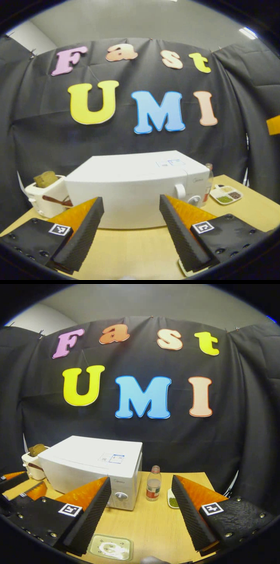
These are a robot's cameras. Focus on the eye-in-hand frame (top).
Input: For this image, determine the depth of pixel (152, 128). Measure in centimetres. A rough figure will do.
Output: 78 cm
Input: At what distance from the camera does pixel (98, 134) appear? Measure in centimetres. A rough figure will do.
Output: 72 cm
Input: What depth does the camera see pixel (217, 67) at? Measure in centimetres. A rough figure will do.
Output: 85 cm
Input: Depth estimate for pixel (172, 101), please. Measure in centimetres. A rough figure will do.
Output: 81 cm
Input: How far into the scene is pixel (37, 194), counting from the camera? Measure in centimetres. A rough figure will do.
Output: 32 cm
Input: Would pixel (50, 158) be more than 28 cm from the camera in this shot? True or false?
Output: true
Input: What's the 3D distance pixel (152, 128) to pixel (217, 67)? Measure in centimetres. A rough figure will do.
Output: 104 cm
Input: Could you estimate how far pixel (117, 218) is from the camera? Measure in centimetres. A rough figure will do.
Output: 32 cm
